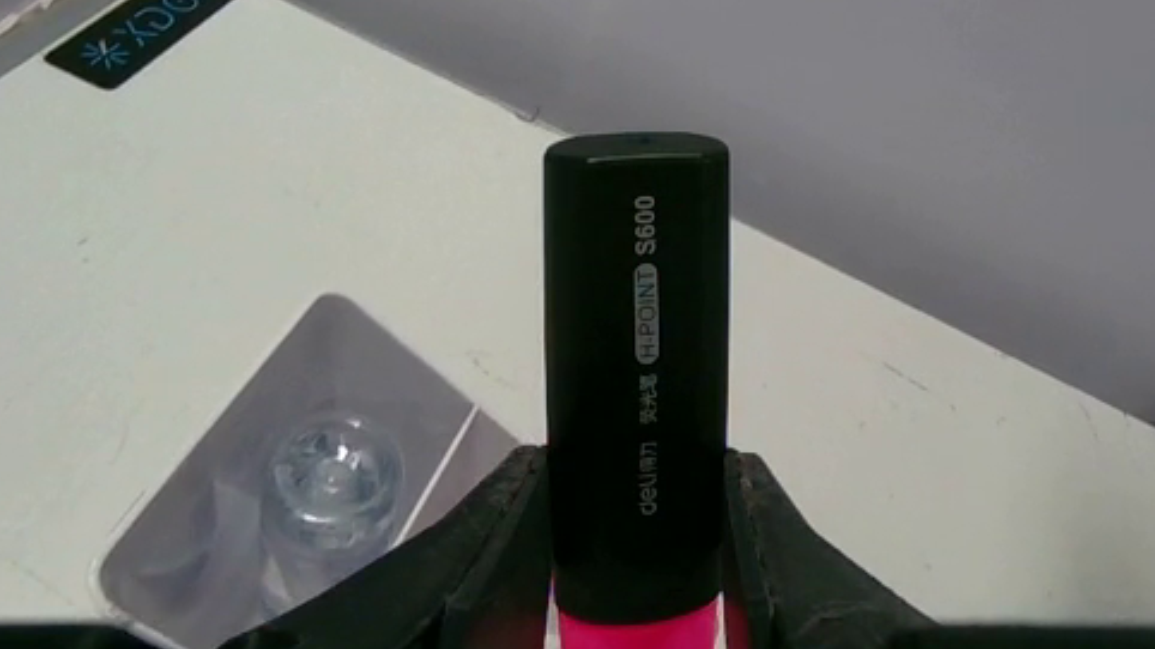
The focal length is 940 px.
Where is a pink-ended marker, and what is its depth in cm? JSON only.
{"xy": [633, 199], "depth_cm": 11.8}
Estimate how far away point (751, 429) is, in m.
0.440
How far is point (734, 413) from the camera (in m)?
0.442
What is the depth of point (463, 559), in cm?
9.7
